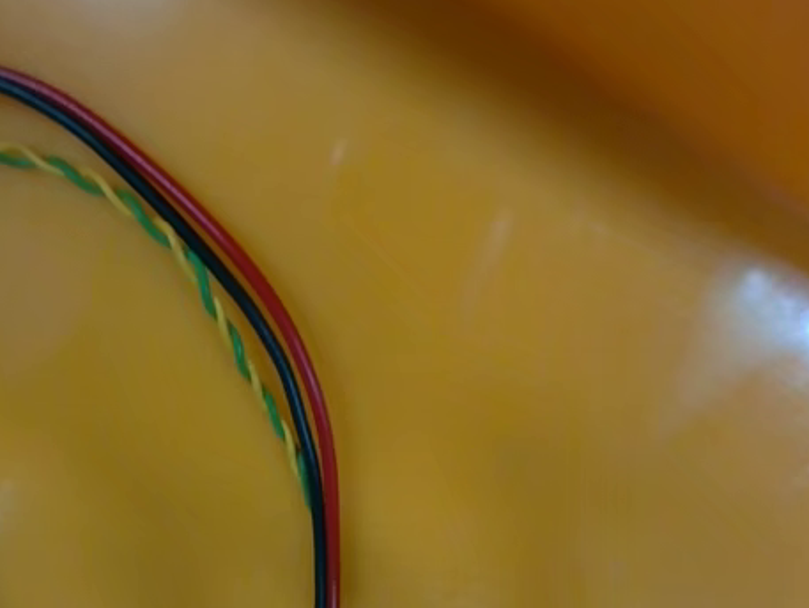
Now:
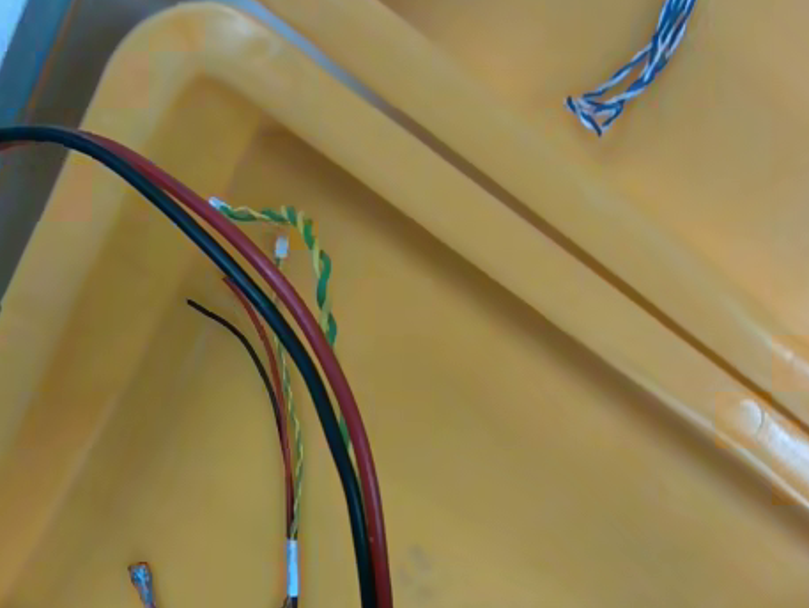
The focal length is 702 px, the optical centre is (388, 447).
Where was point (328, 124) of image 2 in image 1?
out of view
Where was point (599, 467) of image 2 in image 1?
[693, 433]
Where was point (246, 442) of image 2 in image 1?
out of view
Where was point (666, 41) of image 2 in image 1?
out of view
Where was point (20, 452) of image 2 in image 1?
out of view
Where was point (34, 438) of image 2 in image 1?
out of view
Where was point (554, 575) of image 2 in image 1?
out of view
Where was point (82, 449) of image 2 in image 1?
out of view
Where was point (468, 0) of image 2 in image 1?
out of view
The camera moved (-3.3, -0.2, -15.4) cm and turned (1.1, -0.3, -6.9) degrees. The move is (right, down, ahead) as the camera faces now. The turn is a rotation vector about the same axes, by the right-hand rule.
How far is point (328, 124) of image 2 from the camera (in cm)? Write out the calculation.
In image 1: out of view, so can't triangulate
Estimated depth ≈ 15.7 cm
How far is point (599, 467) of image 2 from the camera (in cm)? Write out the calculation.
In image 1: (693, 433)
Lens distortion: small
Without the rotation = (693, 433) rotated by (-1.1, 0.3, 6.9) degrees = (696, 483)
Parallax in x = 696 − 599 = 97 px
Pixels from centre = 696 − 388 = 308 px
Depth = (focal length × move right − pixels from centre × move ahead) ÷ parallax = (702 × (-3.3) − 308 × (-15.4)) ÷ 97 = (-2316.6 − (-4743.2)) ÷ 97 = 2426.6 ÷ 97 = 25.0 cm
